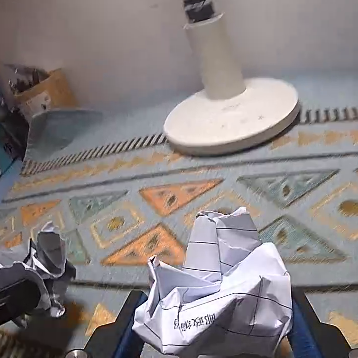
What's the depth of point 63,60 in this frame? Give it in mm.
It's roughly 473 millimeters from the lens.
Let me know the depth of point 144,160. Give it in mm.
Close to 348 millimeters.
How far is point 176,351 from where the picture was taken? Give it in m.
About 0.083 meters.
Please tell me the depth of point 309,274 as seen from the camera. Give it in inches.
Depth: 6.5 inches.
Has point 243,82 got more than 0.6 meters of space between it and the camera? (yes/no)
No.
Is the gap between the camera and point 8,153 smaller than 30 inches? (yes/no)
Yes.
